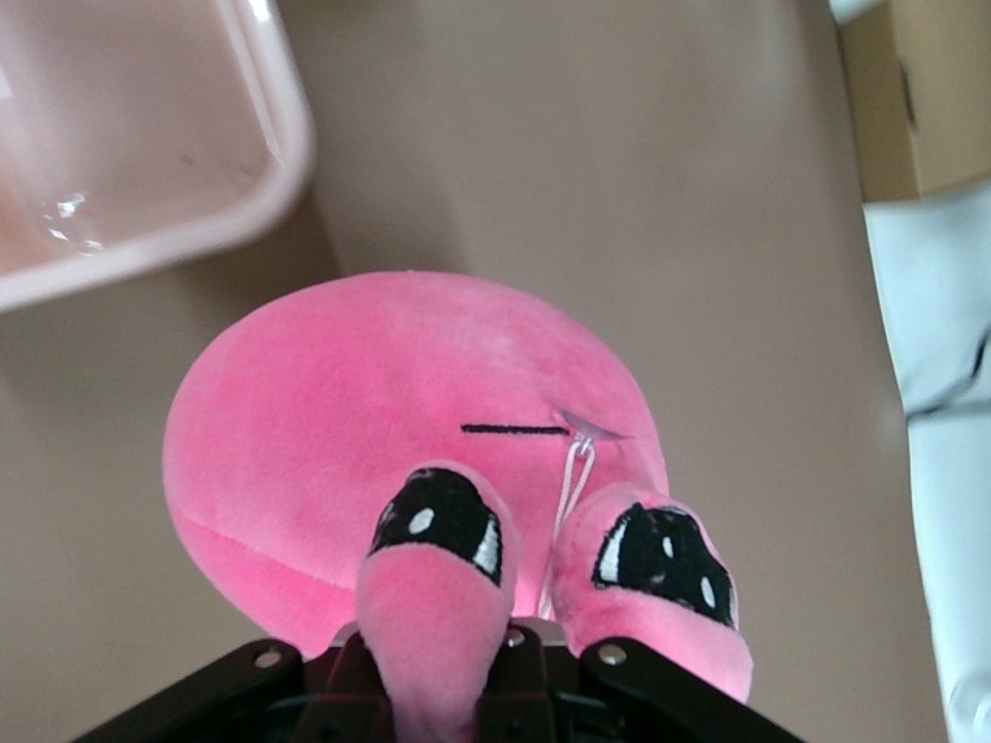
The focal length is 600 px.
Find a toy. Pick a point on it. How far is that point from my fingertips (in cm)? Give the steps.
Where the fingertips would meet: pixel (459, 592), depth ≈ 16.4 cm
Toy: pixel (411, 449), depth ≈ 20.1 cm
Forward = object depth - fingertip depth = 20.1 - 16.4 = 3.7 cm
Right of the fingertips ≈ -1.9 cm
Down from the fingertips ≈ -3.4 cm
Total distance = √(forward² + right² + down²) = √(3.7² + (-1.9)² + (-3.4)²) = 5.4 cm
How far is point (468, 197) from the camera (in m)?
0.470
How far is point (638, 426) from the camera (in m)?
0.205
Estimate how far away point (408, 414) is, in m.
0.205
